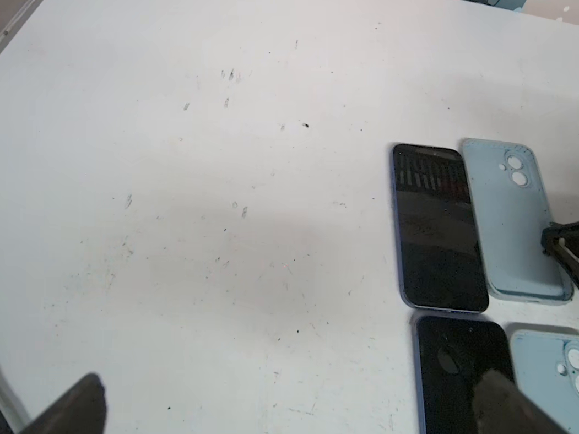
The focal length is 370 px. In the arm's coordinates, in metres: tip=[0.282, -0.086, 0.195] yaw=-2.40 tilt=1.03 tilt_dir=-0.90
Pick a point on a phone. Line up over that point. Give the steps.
Phone: pixel (437, 228)
Where the gripper would land: (250, 416)
Error right in the image ≈ 0.156 m
Error up in the image ≈ 0.131 m
Image right, in the arm's axes = (cos(yaw), sin(yaw)) = (cos(-2.40), sin(-2.40)) = (-0.737, -0.675)
Image up, in the arm's axes = (-sin(yaw), cos(yaw)) = (0.675, -0.737)
Move = error right × image right + error up × image up = 0.156 × (-0.737, -0.675) + 0.131 × (0.675, -0.737) = (-0.027, -0.202) m
Target = tip + move = (0.282, -0.086) + (-0.027, -0.202) = (0.255, -0.288) m
Length of the move = √((-0.027)² + (-0.202)²) = 0.204 m
Lined up before the move (within 0.02 m)? 0.204 ≥ 0.02, so no
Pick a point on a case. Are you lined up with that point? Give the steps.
Case: pixel (511, 223)
Where the gripper would land: (250, 416)
Error right in the image ≈ 0.234 m
Error up in the image ≈ 0.143 m
Image right, in the arm's axes = (cos(yaw), sin(yaw)) = (cos(-2.40), sin(-2.40)) = (-0.737, -0.675)
Image up, in the arm's axes = (-sin(yaw), cos(yaw)) = (0.675, -0.737)
Move = error right × image right + error up × image up = 0.234 × (-0.737, -0.675) + 0.143 × (0.675, -0.737) = (-0.076, -0.263) m
Target = tip + move = (0.282, -0.086) + (-0.076, -0.263) = (0.206, -0.349) m
Length of the move = √((-0.076)² + (-0.263)²) = 0.274 m
Lined up (within 0.02 m)? 0.274 ≥ 0.02, so no
